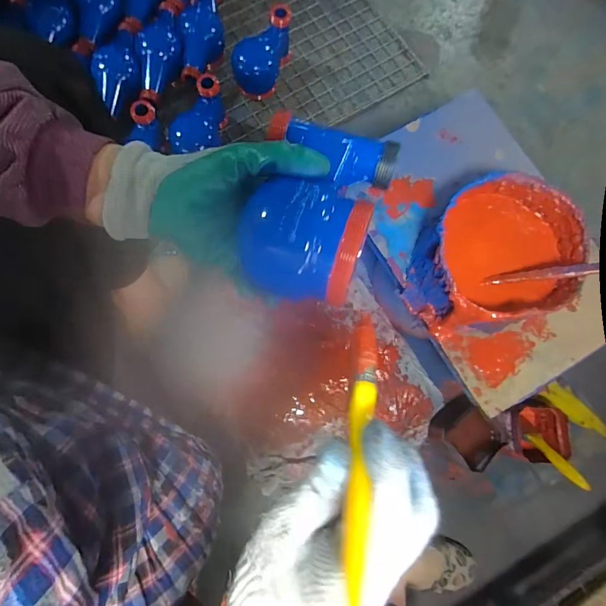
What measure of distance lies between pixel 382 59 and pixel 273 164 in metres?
0.763

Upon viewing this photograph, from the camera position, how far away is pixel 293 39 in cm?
84.6

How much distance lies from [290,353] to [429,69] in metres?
0.695

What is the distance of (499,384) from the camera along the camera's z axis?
457mm

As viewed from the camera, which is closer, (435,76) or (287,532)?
(287,532)

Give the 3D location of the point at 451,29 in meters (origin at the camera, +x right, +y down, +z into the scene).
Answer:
(0.339, -0.625, 0.865)

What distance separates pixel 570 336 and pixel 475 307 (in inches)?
7.01

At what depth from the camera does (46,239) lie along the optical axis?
0.353 meters

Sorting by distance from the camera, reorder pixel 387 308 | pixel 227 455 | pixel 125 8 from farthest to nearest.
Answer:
pixel 125 8
pixel 387 308
pixel 227 455

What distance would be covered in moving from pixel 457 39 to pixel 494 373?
0.799 m

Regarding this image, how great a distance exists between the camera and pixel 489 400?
452 millimetres

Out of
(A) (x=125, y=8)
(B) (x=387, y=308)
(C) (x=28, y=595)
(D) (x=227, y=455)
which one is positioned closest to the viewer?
(C) (x=28, y=595)

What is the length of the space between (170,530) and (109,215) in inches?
12.19

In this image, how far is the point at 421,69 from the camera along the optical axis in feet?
2.754

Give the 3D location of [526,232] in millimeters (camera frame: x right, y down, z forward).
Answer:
(281, -90, 478)

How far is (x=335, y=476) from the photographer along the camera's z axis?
19.7 centimetres

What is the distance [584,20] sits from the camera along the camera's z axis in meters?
0.856

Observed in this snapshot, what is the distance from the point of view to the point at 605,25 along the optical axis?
84.4 cm

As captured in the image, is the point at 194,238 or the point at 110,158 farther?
the point at 194,238

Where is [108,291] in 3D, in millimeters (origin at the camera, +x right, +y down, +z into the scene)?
(-200, -12, 391)

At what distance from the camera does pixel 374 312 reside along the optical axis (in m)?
0.696

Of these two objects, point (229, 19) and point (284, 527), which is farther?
point (229, 19)

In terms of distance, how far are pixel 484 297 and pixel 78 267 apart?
1.426ft
